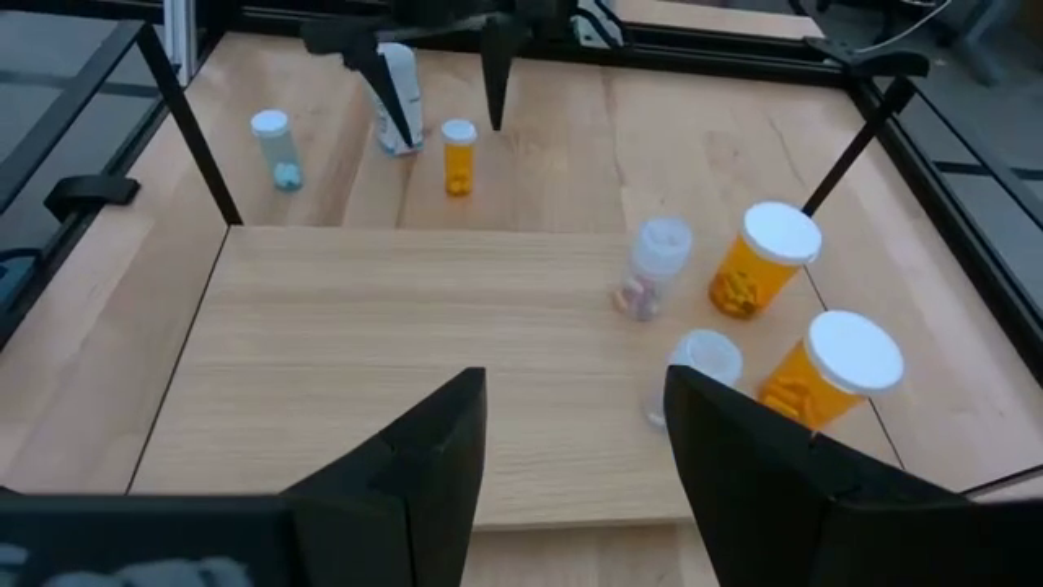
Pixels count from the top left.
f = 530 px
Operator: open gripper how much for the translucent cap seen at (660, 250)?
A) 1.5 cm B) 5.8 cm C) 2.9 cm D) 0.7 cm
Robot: C) 2.9 cm
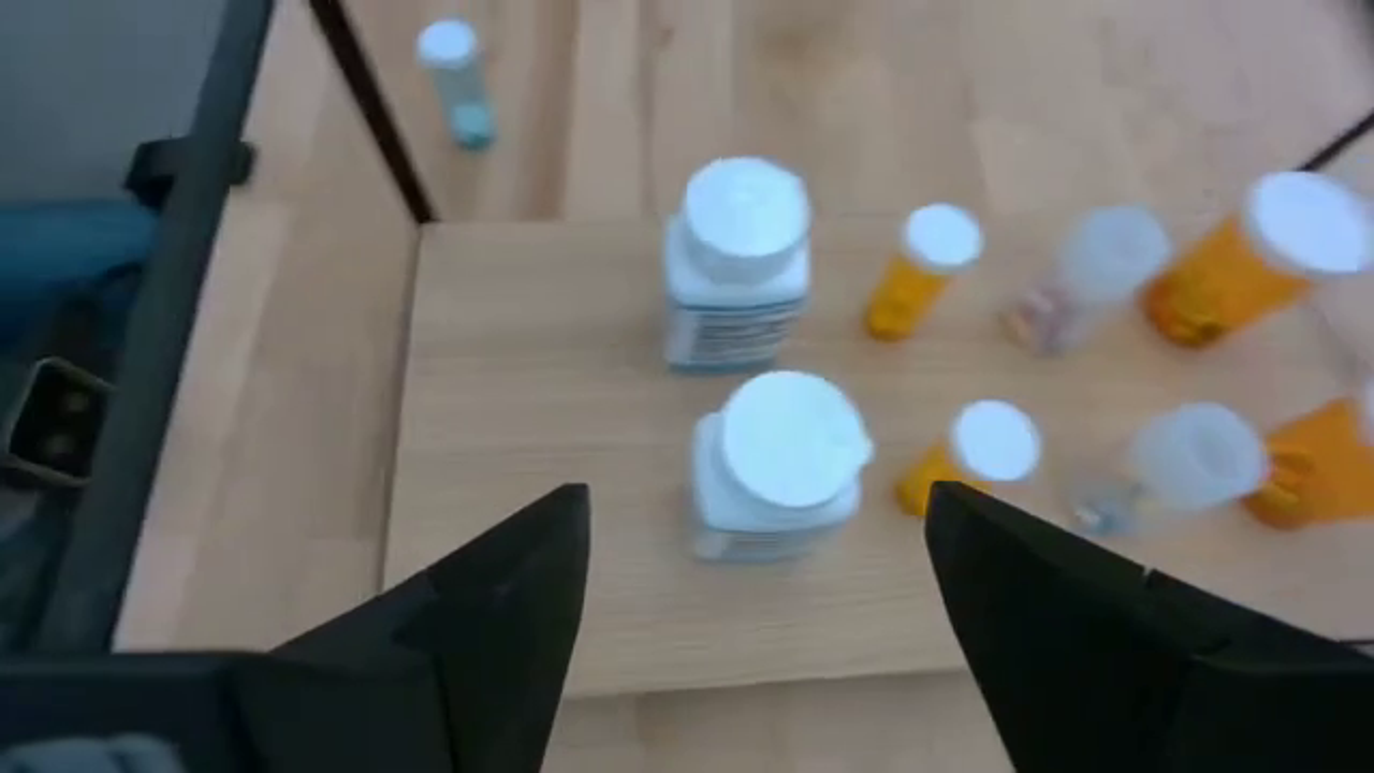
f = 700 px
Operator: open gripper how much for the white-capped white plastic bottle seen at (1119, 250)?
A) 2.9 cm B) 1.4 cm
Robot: A) 2.9 cm
